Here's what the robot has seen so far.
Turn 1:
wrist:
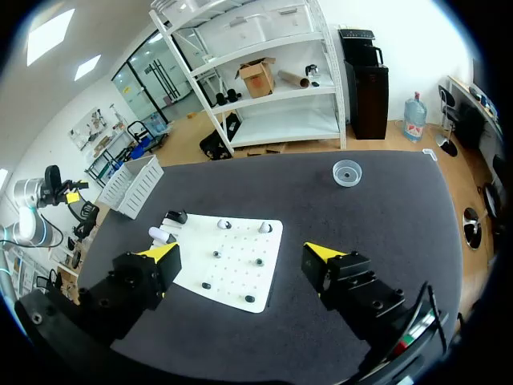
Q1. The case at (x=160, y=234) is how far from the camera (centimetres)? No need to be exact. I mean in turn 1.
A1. 31cm

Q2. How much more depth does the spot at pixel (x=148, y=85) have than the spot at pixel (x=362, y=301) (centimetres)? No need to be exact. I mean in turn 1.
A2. 299cm

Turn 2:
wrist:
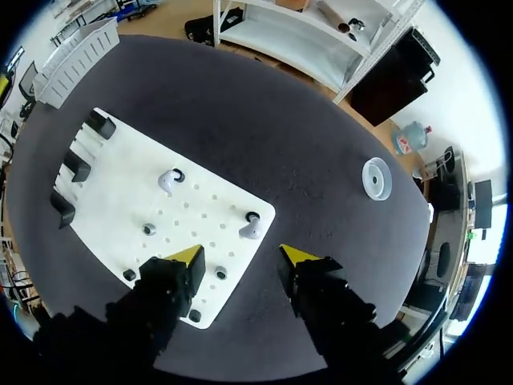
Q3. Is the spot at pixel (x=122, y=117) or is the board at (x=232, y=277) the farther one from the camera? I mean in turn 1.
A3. the spot at pixel (x=122, y=117)

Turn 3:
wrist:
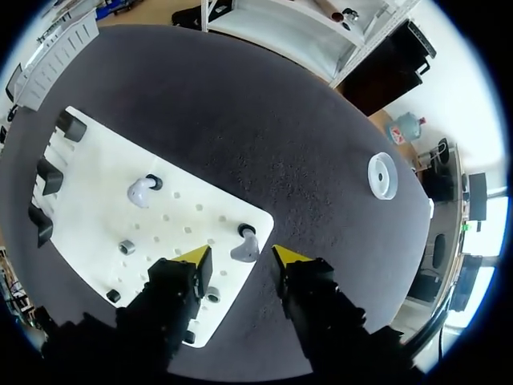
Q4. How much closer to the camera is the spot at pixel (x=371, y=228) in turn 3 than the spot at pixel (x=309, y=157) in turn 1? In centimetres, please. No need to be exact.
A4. 21cm

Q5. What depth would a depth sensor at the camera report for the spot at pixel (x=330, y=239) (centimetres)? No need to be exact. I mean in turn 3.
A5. 15cm

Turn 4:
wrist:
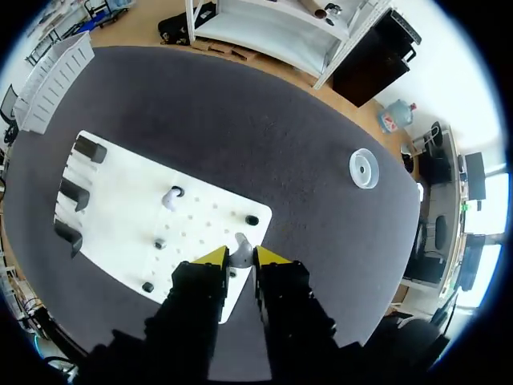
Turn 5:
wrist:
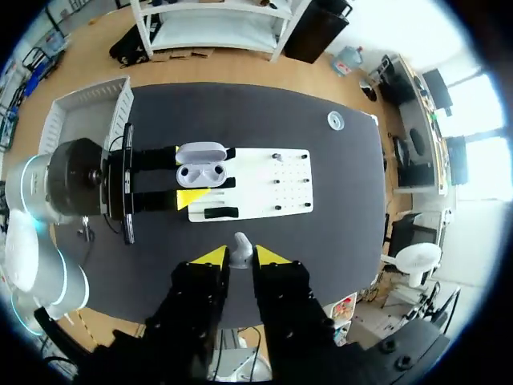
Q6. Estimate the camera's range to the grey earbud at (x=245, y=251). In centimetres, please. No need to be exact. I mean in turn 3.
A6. 10cm

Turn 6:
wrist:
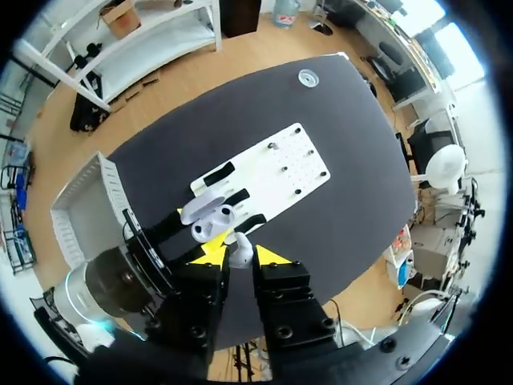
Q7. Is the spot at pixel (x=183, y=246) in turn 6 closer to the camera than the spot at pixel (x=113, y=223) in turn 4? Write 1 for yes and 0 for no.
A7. 0

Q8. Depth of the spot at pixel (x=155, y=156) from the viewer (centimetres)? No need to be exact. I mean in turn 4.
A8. 18cm

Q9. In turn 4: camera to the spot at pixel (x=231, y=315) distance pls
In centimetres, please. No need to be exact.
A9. 17cm

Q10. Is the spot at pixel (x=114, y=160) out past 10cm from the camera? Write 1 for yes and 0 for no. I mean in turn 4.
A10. 1

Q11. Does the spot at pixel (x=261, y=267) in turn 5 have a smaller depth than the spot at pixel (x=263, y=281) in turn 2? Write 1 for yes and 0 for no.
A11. 1

